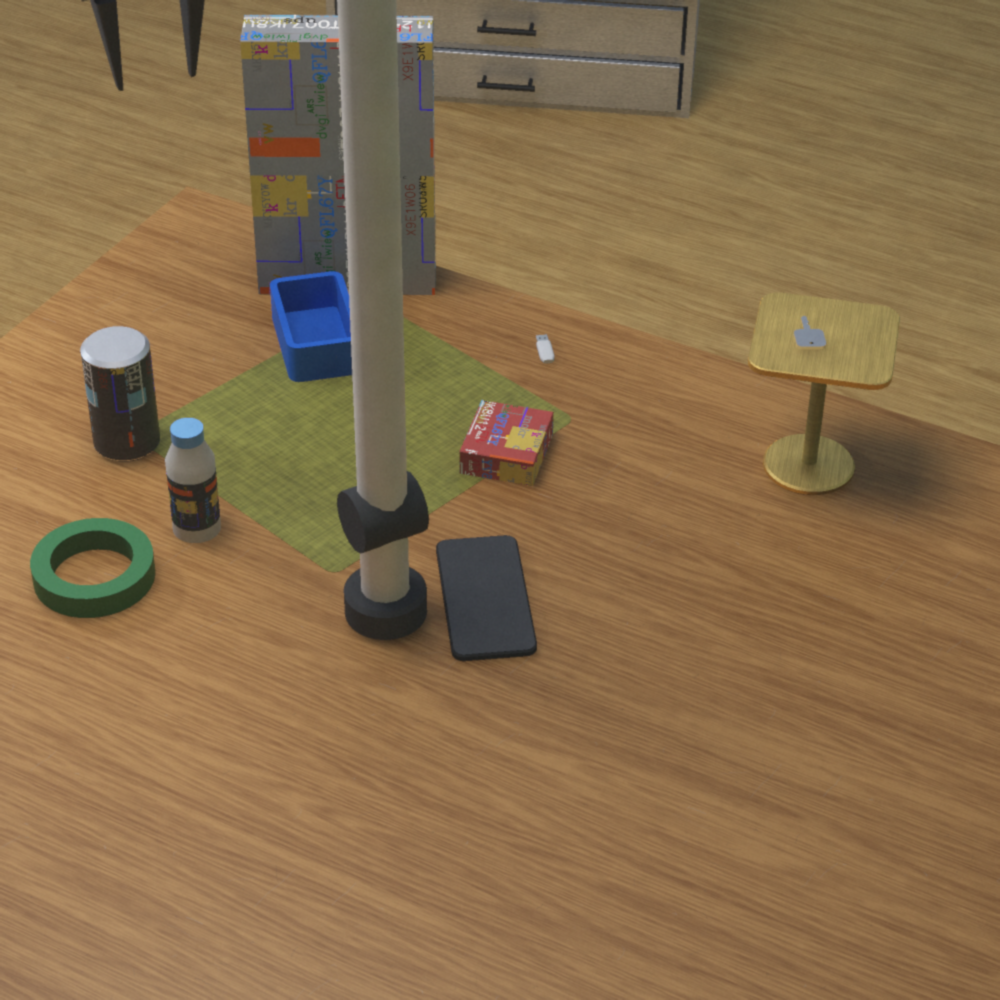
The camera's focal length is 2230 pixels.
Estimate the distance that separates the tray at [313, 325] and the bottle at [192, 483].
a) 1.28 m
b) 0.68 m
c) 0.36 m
c) 0.36 m
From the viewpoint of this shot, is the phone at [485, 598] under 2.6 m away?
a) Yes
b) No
a) Yes
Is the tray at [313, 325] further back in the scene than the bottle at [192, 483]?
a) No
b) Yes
b) Yes
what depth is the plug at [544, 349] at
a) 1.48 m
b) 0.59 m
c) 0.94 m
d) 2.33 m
d) 2.33 m
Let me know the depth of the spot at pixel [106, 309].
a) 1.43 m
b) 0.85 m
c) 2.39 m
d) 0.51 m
c) 2.39 m
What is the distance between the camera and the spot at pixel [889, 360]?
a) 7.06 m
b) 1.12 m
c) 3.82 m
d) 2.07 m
d) 2.07 m
